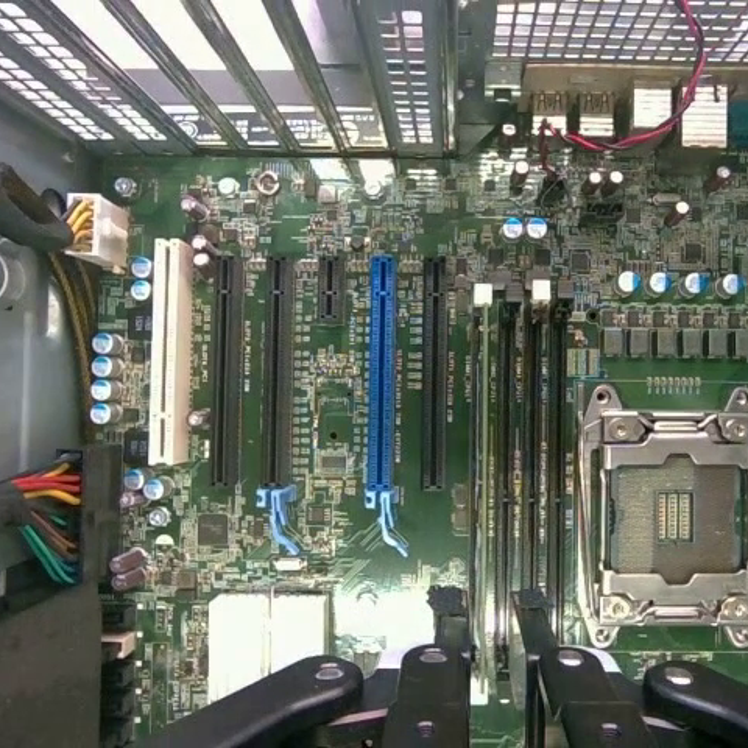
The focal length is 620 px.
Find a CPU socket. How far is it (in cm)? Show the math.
Position in the image: (675, 518)
Edges: (679, 623), (681, 411)
Span in pixels = √((681 − 679)² + (623 − 411)²) = 212 px
True span ≈ 8.2 cm
Distance from the camera = focal length × true span / span in pixels = 620 × 8.2 / 212 = 24.0 cm
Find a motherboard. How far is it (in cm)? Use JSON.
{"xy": [592, 381], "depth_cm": 24.5}
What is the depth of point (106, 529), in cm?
23.0
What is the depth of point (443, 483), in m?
0.238
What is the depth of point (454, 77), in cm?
19.0
